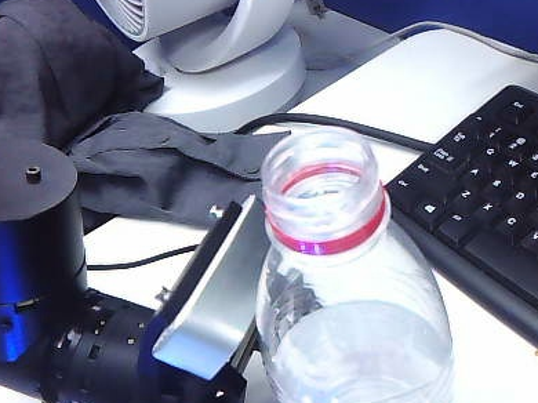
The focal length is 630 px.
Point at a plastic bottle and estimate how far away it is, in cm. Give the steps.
Position in the image: (356, 344)
Edge pixels: (264, 363), (447, 322)
Size in the image = √((447 - 264)² + (363 - 322)²) = 188 px
Actual size ≈ 5.7 cm
Distance = focal length · actual size / size in the image = 630 · 5.7 / 188 = 19.1 cm
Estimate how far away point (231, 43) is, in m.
0.578
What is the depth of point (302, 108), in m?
0.559
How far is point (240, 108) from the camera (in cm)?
59.4
